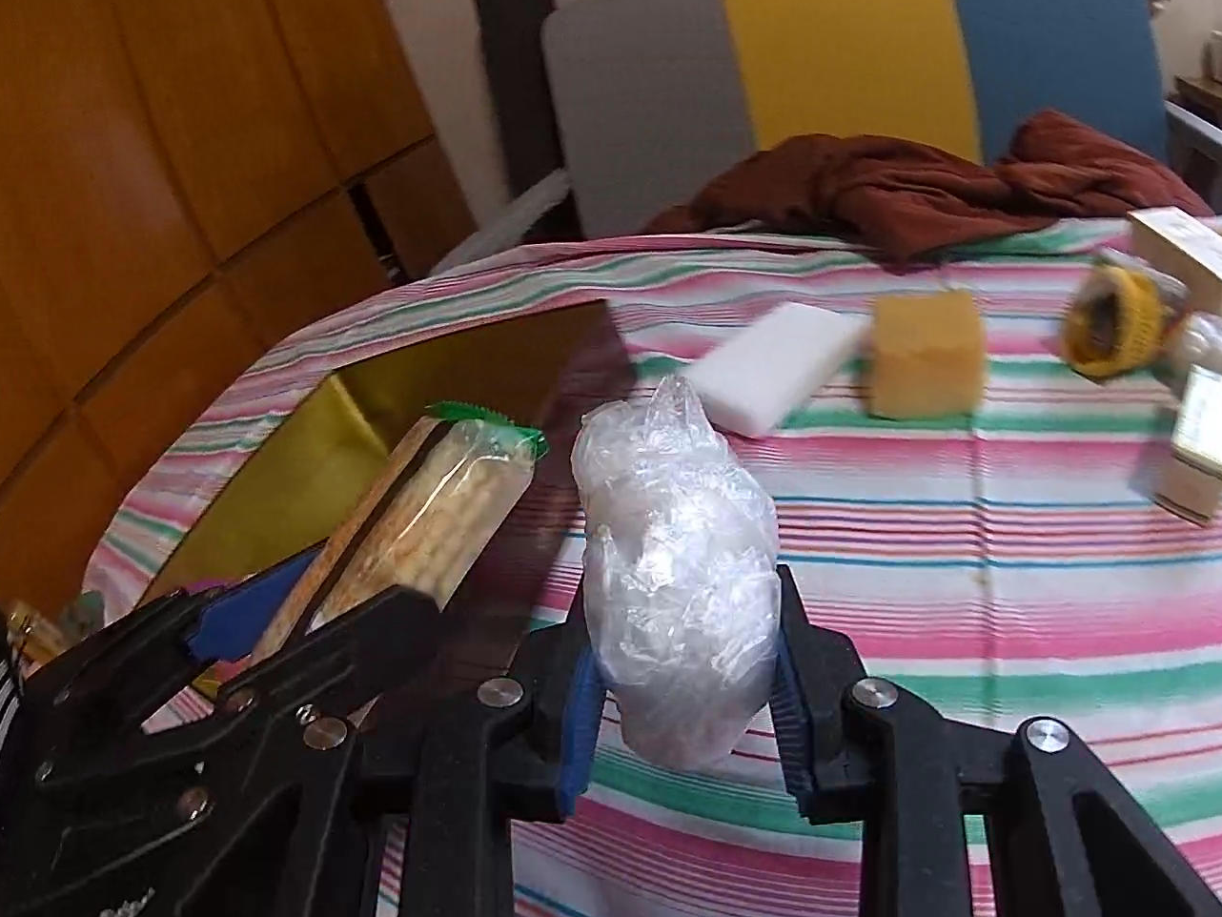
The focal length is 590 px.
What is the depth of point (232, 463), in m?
0.482
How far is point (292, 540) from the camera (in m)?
0.337
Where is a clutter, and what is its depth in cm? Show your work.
Location: (679, 565)
Endpoints: (583, 580), (775, 565)
Apparent size = √((775 - 583)² + (580 - 565)²) = 193 px
True size ≈ 3.4 cm
Depth = focal length × true size / apparent size = 590 × 3.4 / 193 = 10.4 cm
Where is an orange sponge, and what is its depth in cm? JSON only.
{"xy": [927, 341], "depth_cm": 24.5}
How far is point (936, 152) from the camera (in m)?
0.387
